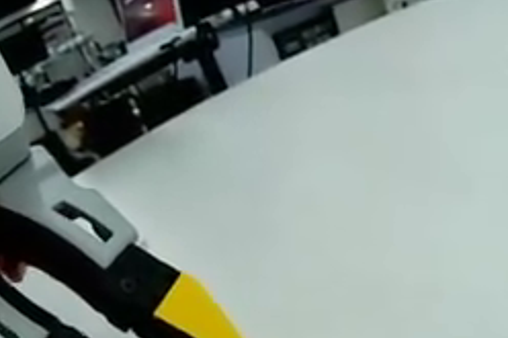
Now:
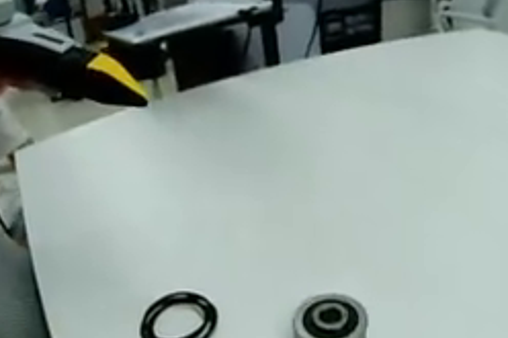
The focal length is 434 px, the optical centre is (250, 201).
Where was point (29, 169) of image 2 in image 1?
out of view
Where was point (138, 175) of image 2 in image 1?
hidden
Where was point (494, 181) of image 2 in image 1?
[487, 145]
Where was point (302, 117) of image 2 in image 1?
[242, 140]
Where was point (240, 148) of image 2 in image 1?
[171, 194]
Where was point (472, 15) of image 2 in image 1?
out of view
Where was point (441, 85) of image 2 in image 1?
[400, 59]
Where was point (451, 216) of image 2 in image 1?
[439, 207]
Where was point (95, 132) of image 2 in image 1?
hidden
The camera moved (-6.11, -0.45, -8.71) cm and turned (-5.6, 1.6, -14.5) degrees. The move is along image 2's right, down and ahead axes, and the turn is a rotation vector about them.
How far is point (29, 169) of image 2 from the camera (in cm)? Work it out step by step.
In image 1: out of view, so can't triangulate
Estimated depth ≈ 48.7 cm
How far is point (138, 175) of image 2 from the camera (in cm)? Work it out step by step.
In image 1: hidden, so can't triangulate
Estimated depth ≈ 43.2 cm
